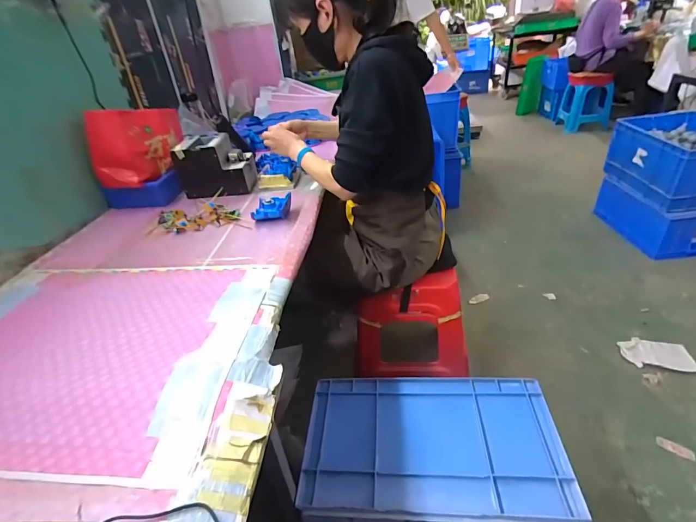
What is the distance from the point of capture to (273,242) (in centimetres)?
80.7

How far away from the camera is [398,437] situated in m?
0.786

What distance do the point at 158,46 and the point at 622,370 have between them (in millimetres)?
2043

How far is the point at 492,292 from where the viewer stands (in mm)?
1752

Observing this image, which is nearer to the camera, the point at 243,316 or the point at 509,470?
the point at 243,316

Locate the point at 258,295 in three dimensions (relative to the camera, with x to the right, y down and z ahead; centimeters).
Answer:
(-15.7, 6.0, 65.1)

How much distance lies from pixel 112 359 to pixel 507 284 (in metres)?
1.627

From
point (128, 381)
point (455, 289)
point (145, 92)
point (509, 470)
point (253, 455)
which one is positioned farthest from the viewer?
point (145, 92)

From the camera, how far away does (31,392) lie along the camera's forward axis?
1.623 feet

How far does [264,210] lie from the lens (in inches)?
33.99

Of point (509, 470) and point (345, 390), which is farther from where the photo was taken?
point (345, 390)

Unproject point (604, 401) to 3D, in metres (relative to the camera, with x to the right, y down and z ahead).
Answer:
(0.844, 0.462, 1.223)

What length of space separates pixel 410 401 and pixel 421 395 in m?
0.030

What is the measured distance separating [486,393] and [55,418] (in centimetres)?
79.1

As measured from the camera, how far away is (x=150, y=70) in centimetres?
132.4

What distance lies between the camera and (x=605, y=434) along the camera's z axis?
112.0 cm

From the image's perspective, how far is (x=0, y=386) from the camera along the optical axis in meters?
0.502

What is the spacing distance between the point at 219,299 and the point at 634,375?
141.8 cm

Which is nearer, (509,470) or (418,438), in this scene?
(509,470)

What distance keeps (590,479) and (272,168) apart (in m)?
1.263

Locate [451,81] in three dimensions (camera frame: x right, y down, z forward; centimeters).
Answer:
(62.9, -109.7, 226.9)

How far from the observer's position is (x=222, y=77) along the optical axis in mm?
1850

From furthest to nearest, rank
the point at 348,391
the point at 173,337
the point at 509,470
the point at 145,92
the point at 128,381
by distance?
the point at 145,92 → the point at 348,391 → the point at 509,470 → the point at 173,337 → the point at 128,381
